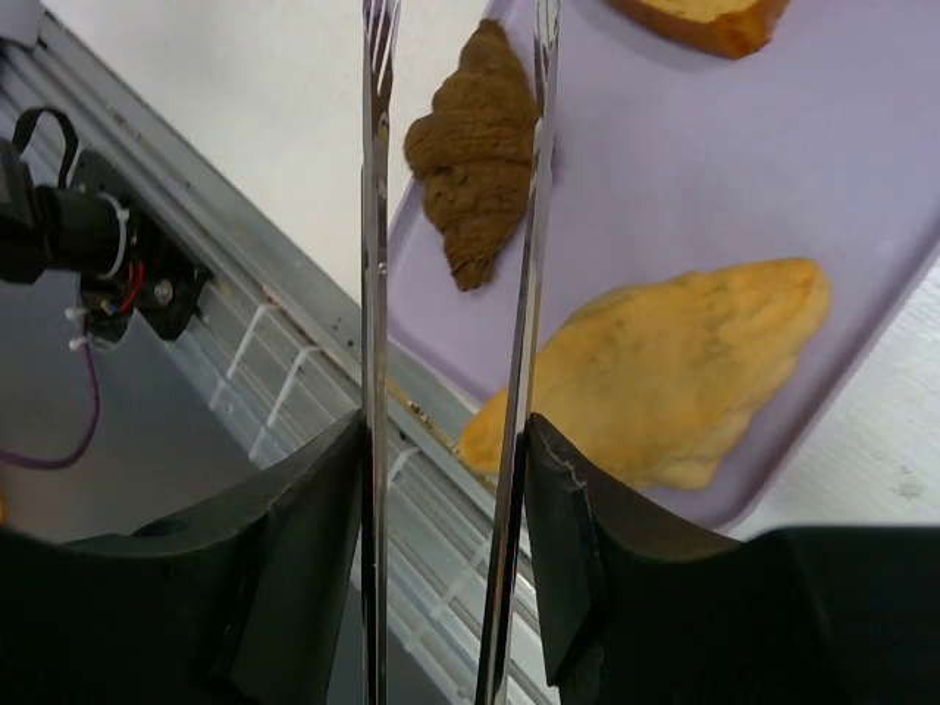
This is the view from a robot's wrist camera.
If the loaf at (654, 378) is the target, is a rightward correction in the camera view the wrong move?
no
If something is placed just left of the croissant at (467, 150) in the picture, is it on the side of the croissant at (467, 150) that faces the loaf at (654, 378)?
no
